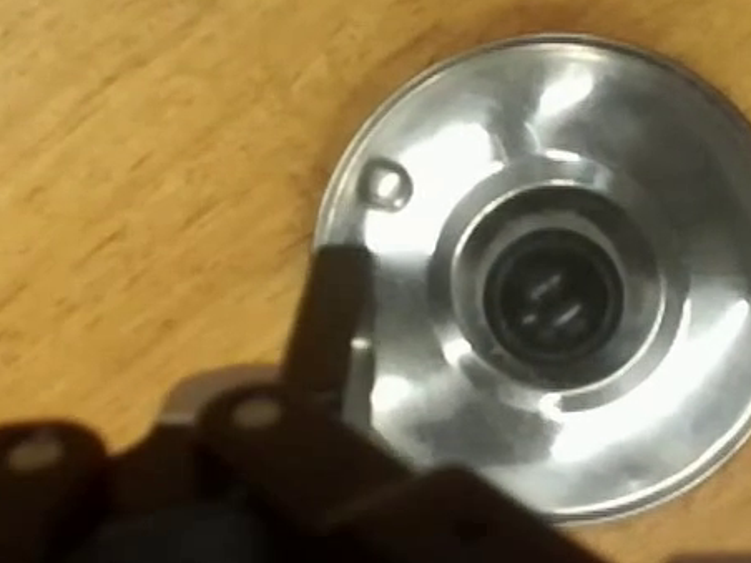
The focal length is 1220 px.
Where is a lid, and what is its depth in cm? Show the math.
Position in the image: (557, 195)
Opposite edges: (503, 44), (638, 508)
Size in the image = √((638 − 503)² + (508 − 44)²) = 483 px
Physical size ≈ 9.4 cm
Distance = focal length × physical size ÷ size in the image = 1220 × 9.4 ÷ 483 = 23.7 cm
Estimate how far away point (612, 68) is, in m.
0.23
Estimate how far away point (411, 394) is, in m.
0.23
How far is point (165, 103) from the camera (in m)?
0.24
